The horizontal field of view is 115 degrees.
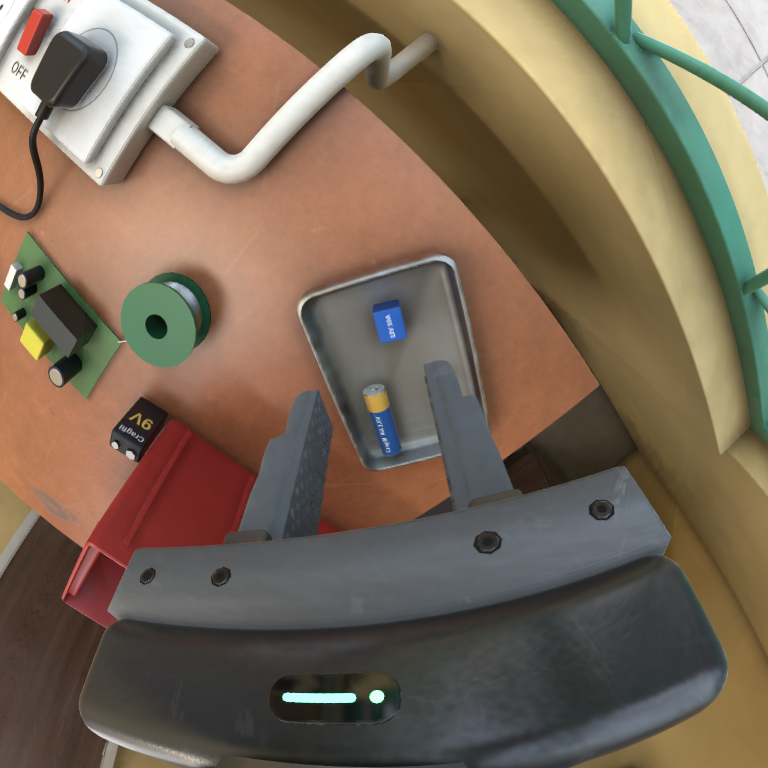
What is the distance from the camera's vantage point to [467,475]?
8.9 cm

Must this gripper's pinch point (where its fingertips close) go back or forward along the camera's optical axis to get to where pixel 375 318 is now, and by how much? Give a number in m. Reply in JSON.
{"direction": "forward", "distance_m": 0.049}

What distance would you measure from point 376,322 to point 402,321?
0.014 m

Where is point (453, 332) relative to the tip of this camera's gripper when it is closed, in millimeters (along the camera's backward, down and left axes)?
(-71, -36, -45)

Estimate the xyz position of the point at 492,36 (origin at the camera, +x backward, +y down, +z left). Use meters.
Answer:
(-0.149, -0.198, -0.062)

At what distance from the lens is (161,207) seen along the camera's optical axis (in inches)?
7.24

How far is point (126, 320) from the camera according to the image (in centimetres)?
19.3

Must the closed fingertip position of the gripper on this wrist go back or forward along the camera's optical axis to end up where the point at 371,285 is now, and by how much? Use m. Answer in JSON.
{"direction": "forward", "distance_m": 0.056}

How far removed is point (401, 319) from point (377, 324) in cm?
1.3

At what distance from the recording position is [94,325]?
0.212 meters

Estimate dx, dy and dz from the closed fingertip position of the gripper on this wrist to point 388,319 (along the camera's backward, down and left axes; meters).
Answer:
(-0.050, -0.040, -0.006)

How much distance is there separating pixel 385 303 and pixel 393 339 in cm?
2.1

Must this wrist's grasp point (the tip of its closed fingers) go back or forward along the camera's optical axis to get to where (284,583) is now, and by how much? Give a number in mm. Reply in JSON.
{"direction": "back", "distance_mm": 94}

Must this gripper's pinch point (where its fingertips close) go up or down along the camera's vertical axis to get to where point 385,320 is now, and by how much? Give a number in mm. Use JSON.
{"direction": "up", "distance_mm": 39}

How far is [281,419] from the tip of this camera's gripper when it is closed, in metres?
0.125

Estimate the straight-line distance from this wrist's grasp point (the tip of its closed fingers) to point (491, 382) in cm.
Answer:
11.8

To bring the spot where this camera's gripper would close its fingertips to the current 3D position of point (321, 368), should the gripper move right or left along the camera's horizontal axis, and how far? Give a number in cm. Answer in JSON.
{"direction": "left", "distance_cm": 3.3}

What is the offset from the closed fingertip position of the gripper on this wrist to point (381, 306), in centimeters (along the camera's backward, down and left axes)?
(-5.4, -4.8, -0.2)

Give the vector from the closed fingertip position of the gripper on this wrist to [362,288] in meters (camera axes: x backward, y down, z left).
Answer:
(-0.057, -0.059, 0.009)

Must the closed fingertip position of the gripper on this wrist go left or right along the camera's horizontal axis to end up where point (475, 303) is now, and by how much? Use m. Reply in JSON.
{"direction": "right", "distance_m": 0.057}
